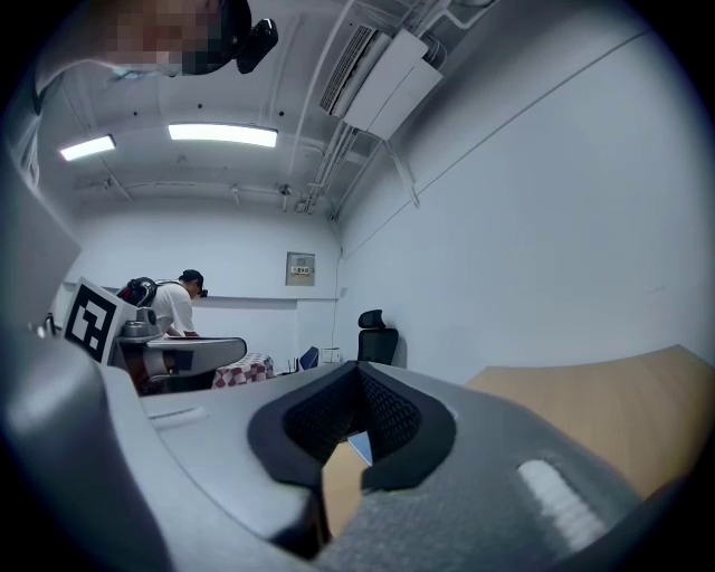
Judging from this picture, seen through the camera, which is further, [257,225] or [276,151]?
[257,225]

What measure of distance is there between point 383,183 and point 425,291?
131.2 centimetres

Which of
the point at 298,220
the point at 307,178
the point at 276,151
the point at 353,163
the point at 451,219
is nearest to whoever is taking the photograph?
the point at 451,219

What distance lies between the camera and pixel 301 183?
2330 mm

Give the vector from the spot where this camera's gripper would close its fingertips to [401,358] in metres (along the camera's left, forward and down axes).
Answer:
(-0.392, 1.332, 0.647)

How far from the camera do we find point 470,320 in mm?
911

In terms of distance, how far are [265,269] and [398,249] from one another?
6.139ft

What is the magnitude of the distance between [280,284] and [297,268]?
0.346m

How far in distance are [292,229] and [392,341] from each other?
223.1cm

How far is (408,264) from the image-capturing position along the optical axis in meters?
1.431

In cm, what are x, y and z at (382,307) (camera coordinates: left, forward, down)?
(-24.3, 173.4, 27.6)

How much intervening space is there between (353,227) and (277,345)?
203.2 cm

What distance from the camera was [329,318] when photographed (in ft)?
8.299

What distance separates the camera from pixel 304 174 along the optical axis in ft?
7.188

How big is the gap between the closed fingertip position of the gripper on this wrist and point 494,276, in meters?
1.030

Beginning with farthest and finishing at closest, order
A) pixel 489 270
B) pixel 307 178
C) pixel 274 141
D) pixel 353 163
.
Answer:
pixel 307 178 → pixel 353 163 → pixel 274 141 → pixel 489 270

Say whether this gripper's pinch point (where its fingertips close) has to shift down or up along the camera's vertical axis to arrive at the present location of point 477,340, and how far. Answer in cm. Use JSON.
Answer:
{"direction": "down", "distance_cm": 29.8}

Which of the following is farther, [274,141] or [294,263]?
[294,263]

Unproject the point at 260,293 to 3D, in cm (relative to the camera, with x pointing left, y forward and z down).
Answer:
(138.1, 217.7, 16.8)

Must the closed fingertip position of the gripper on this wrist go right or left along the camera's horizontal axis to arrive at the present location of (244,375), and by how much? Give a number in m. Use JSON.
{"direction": "left", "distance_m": 0.881}

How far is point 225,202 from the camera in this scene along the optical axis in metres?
2.108

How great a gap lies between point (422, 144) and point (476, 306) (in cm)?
144.9

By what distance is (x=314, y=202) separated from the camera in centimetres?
251.5

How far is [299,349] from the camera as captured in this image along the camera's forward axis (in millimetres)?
2271

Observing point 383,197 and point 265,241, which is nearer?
point 383,197

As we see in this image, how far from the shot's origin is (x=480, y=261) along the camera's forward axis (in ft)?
2.857

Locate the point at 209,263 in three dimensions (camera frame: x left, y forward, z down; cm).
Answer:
(210.1, 191.1, -25.5)
